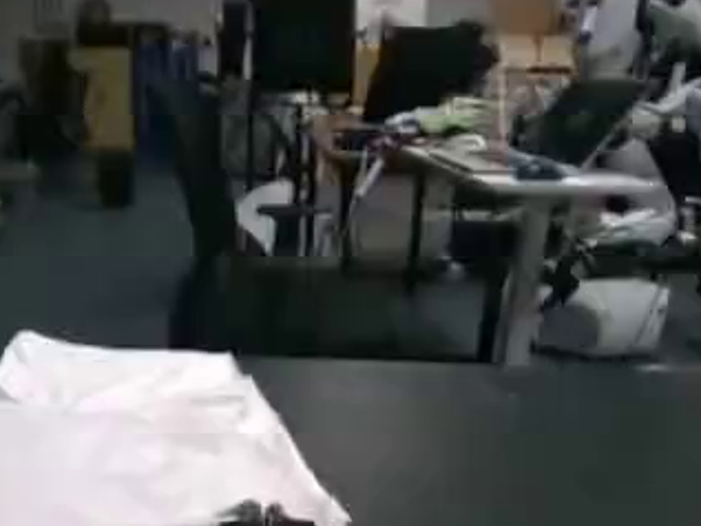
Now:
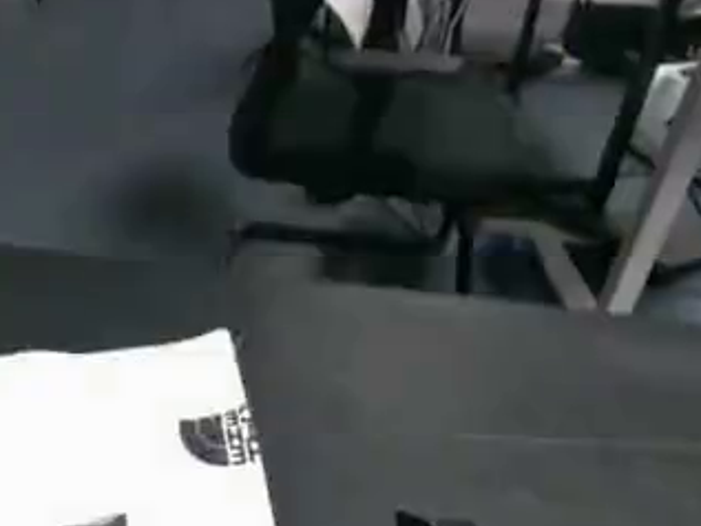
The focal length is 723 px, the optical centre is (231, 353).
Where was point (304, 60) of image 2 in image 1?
[220, 269]
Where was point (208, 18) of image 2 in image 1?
[147, 248]
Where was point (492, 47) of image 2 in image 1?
[386, 257]
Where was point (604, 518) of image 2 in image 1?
[337, 428]
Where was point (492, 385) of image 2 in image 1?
[293, 388]
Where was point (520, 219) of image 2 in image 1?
hidden
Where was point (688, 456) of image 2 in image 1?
[386, 407]
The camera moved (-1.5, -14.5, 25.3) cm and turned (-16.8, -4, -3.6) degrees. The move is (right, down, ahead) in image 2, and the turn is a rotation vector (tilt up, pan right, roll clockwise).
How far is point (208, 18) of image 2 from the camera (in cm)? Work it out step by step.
Match in image 1: (147, 248)
Lens distortion: small
Corrected for the turn = (147, 248) rotated by (16.8, 4, 3.6) degrees = (207, 12)
Shift in y = 12 − 18 = -6 px, too small to triangulate
Depth by eye ≈ 375.2 cm
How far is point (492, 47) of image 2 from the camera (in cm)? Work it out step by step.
Match in image 1: (386, 257)
Lens distortion: small
Corrected for the turn = (386, 257) rotated by (16.8, 4, 3.6) degrees = (470, 35)
Shift in x = 470 − 492 = -22 px
Pixels from centre = 470 − 231 = 239 px
Depth = (focal length × move right − pixels from centre × move ahead) / shift = (723 × (-1.5) − 239 × 25.3) / (-22) = (-1084.5 − 6046.7) / (-22) = -7131.2 / (-22) = 324.1 cm
